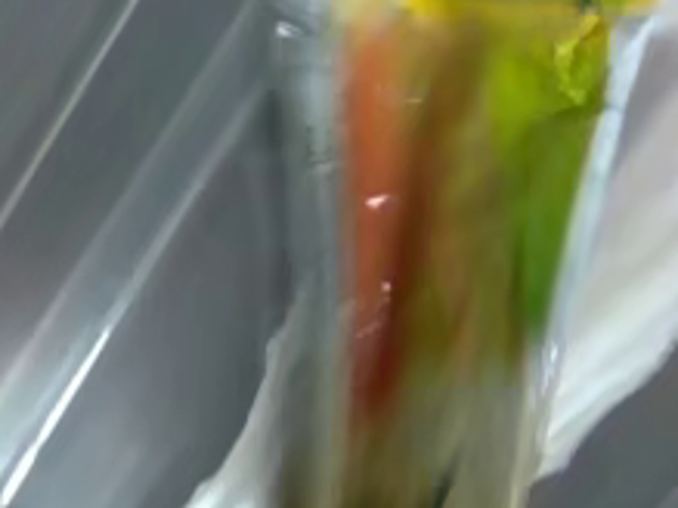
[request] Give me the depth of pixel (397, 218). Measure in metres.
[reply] Its depth is about 0.21 m.
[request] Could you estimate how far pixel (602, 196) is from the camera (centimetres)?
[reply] The depth is 21 cm.
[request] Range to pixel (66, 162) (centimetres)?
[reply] The depth is 24 cm.
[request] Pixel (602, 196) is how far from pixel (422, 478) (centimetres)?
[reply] It comes to 6 cm.
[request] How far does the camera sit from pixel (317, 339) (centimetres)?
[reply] Looks like 21 cm.
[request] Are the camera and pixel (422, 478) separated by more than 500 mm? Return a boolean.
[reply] False
